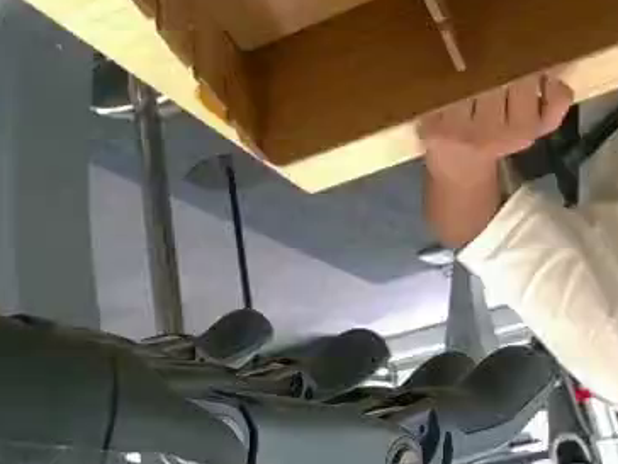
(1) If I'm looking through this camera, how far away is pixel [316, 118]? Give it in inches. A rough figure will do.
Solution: 13
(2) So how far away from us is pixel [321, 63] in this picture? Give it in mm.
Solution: 326
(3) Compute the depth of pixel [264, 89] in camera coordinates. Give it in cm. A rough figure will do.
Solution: 34
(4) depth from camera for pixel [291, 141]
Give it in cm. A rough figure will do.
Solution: 32
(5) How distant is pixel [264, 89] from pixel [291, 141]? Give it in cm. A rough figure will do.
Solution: 3
